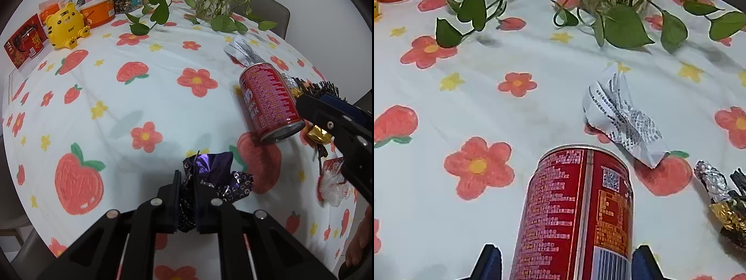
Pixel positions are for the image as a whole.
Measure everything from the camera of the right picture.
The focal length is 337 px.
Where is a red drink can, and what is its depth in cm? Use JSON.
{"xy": [574, 233], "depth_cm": 15.8}
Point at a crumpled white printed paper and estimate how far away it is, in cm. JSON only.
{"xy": [620, 116], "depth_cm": 25.5}
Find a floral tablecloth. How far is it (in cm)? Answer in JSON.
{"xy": [402, 168], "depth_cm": 25.0}
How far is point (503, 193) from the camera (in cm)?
24.2
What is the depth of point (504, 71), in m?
0.32
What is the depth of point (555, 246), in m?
0.15
